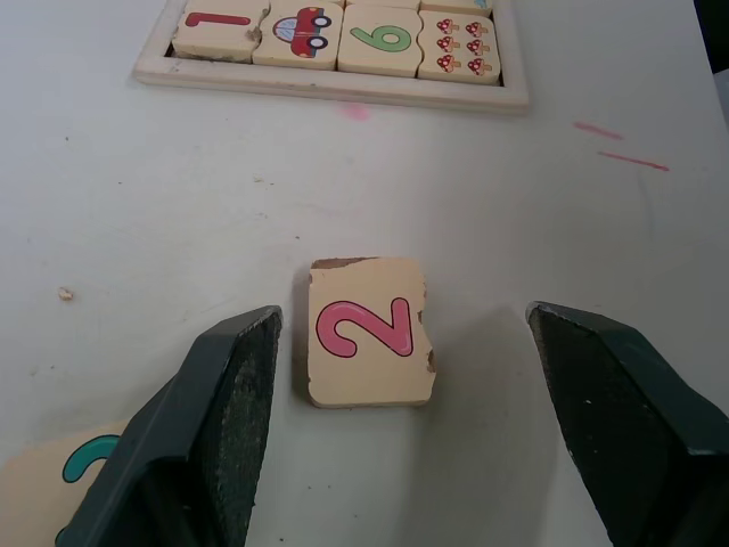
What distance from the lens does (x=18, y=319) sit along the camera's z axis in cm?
9.9

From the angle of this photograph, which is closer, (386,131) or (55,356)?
(55,356)

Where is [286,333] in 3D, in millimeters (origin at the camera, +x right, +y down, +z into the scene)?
(-18, 14, 101)

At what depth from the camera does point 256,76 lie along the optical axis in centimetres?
14.2

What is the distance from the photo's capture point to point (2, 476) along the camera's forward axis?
82mm

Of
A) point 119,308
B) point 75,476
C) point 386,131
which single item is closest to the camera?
point 75,476

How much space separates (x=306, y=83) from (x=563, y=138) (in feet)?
0.27

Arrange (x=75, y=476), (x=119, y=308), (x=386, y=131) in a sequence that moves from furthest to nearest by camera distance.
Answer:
(x=386, y=131)
(x=119, y=308)
(x=75, y=476)

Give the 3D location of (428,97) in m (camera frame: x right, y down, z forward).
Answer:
(0.020, -0.056, 0.142)

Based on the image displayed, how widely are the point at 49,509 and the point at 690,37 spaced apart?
0.812 ft

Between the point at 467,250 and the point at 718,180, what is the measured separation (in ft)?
0.29

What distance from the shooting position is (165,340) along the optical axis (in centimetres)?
9.9

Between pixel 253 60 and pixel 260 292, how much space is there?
8.4 cm

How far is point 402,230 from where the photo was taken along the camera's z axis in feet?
0.39

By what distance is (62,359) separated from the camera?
0.10 meters

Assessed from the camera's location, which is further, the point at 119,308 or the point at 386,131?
the point at 386,131

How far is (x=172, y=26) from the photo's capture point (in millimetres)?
150

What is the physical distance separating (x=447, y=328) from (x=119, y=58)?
134mm

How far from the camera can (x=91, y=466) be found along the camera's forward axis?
8.0cm

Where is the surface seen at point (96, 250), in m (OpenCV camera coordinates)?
(-0.066, -0.005, 0.109)

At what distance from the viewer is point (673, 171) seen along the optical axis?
136 millimetres

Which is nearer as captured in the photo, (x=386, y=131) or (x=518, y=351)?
(x=518, y=351)

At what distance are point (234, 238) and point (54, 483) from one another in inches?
2.44
